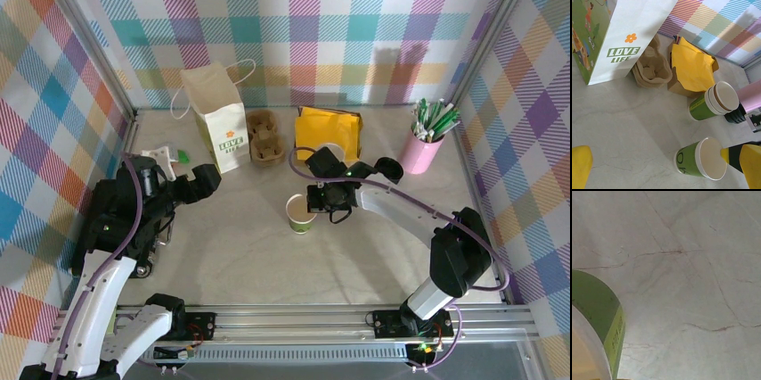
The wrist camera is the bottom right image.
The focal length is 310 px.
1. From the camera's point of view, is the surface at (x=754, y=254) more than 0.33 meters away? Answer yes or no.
no
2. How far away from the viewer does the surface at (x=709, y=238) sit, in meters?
approximately 0.192 meters
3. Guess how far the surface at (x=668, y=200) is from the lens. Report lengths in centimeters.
approximately 19.0 centimeters
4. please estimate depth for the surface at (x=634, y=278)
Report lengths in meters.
approximately 0.197 meters
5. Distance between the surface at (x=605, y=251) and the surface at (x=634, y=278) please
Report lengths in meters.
approximately 0.025 meters
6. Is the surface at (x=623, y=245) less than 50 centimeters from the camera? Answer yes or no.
yes
